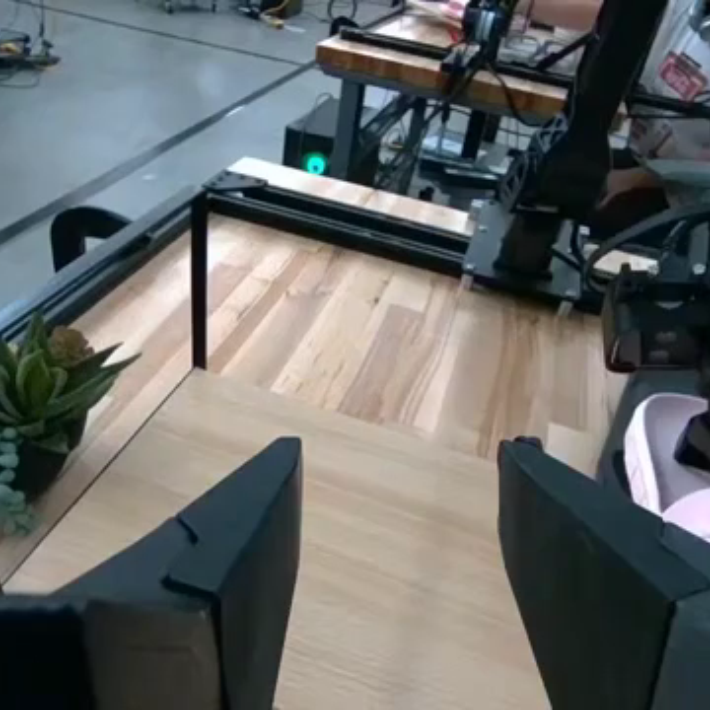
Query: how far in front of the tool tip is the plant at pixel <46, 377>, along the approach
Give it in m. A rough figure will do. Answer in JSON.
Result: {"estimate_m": 0.23}
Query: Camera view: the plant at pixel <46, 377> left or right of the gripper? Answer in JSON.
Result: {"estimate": "left"}
